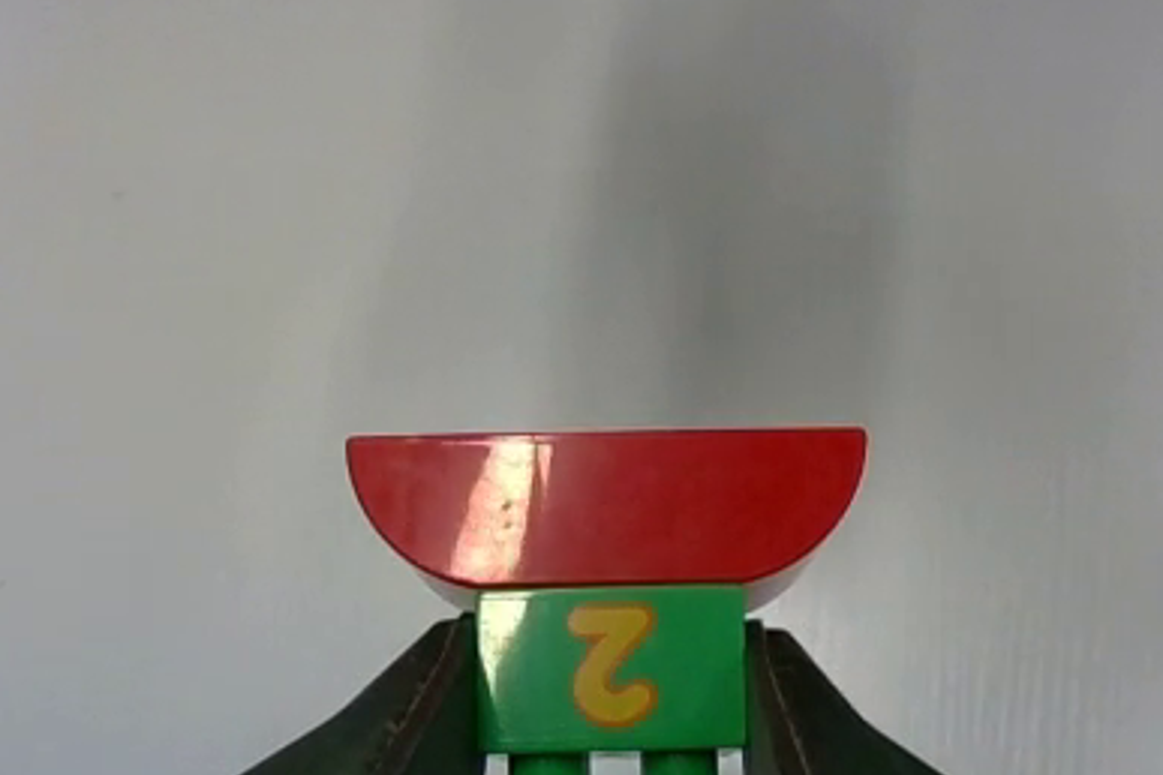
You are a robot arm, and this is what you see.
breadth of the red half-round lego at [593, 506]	0.7 in
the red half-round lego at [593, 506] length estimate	2.3 in
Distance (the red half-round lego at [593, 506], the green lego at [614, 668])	0.8 in
